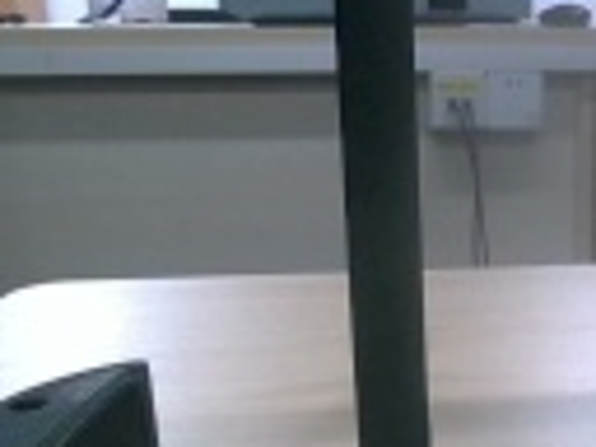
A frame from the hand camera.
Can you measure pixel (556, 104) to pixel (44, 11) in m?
3.30m
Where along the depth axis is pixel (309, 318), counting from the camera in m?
0.47m
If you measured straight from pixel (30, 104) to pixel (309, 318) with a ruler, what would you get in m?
1.16m
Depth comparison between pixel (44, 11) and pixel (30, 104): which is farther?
pixel (44, 11)
